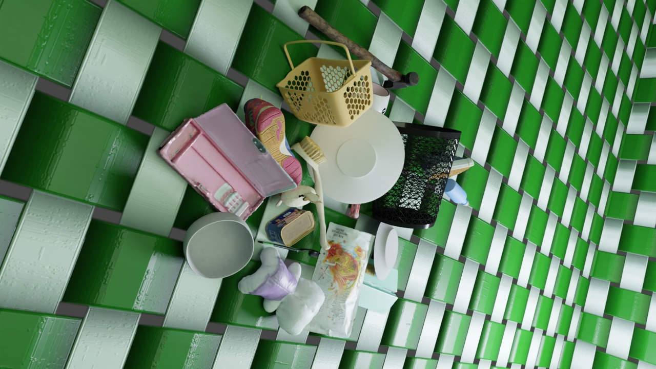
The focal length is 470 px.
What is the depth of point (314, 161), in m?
1.041
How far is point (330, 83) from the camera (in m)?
0.913
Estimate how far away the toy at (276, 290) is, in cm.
105.1
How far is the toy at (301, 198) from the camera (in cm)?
100.8
